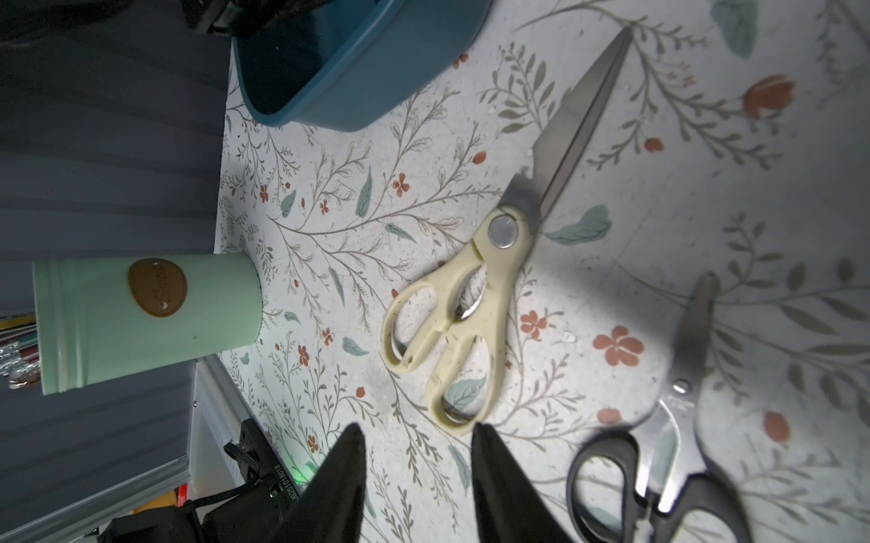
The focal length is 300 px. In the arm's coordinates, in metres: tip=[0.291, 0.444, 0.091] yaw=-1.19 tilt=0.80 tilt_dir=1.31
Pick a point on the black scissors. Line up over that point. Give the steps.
Black scissors: at (690, 491)
Going straight down, the gripper lands at: (522, 369)
Offset right in the picture ≈ 0.066 m
Offset up in the picture ≈ -0.026 m
Picture right, in the arm's axes = (cos(yaw), sin(yaw)) = (cos(-1.19), sin(-1.19)) = (0.372, -0.928)
Picture up, in the arm's axes = (-sin(yaw), cos(yaw)) = (0.928, 0.372)
Move = offset right × picture right + offset up × picture up = 0.066 × (0.372, -0.928) + (-0.026) × (0.928, 0.372) = (0.000, -0.071) m
Goal = tip + move = (0.291, 0.444) + (0.000, -0.071) = (0.291, 0.373) m
Length of the move = √(0.000² + (-0.071)²) = 0.071 m
Lined up before moving (within 0.02 m)? 0.071 ≥ 0.02, so no
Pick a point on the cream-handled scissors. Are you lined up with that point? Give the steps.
Cream-handled scissors: at (500, 244)
Going straight down, the gripper lands at: (522, 369)
Offset right in the picture ≈ -0.006 m
Offset up in the picture ≈ 0.060 m
Picture right, in the arm's axes = (cos(yaw), sin(yaw)) = (cos(-1.19), sin(-1.19)) = (0.372, -0.928)
Picture up, in the arm's axes = (-sin(yaw), cos(yaw)) = (0.928, 0.372)
Move = offset right × picture right + offset up × picture up = -0.006 × (0.372, -0.928) + 0.060 × (0.928, 0.372) = (0.053, 0.028) m
Goal = tip + move = (0.291, 0.444) + (0.053, 0.028) = (0.344, 0.472) m
Length of the move = √(0.053² + 0.028²) = 0.060 m
Lined up (within 0.02 m)? 0.060 ≥ 0.02, so no
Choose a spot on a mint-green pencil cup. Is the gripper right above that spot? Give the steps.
Mint-green pencil cup: at (128, 315)
Going straight down, the gripper lands at: (522, 369)
Offset right in the picture ≈ -0.286 m
Offset up in the picture ≈ 0.008 m
Picture right, in the arm's axes = (cos(yaw), sin(yaw)) = (cos(-1.19), sin(-1.19)) = (0.372, -0.928)
Picture up, in the arm's axes = (-sin(yaw), cos(yaw)) = (0.928, 0.372)
Move = offset right × picture right + offset up × picture up = -0.286 × (0.372, -0.928) + 0.008 × (0.928, 0.372) = (-0.099, 0.268) m
Goal = tip + move = (0.291, 0.444) + (-0.099, 0.268) = (0.192, 0.712) m
Length of the move = √((-0.099)² + 0.268²) = 0.286 m
Lined up (within 0.02 m)? 0.286 ≥ 0.02, so no
